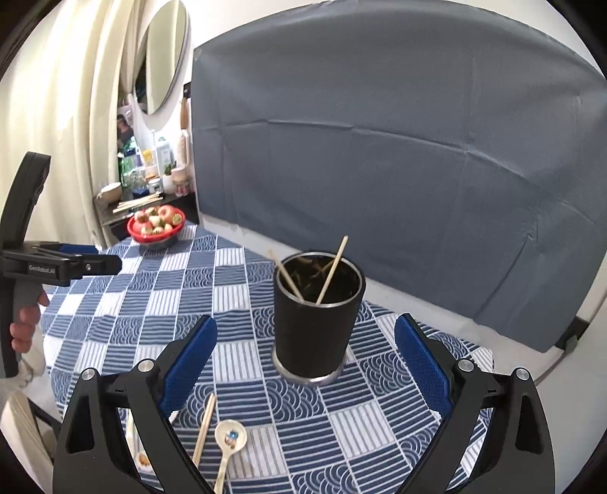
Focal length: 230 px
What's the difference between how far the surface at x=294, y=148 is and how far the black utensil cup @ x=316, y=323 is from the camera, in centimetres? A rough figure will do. Looks like 23 cm.
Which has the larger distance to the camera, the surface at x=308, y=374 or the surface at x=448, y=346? The surface at x=448, y=346 is the farther one.
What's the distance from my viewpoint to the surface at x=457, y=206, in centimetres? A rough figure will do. 33 cm.
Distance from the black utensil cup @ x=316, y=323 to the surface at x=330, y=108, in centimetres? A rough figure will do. Looks like 38 cm.
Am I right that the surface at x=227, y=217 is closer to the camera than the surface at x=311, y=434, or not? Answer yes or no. no
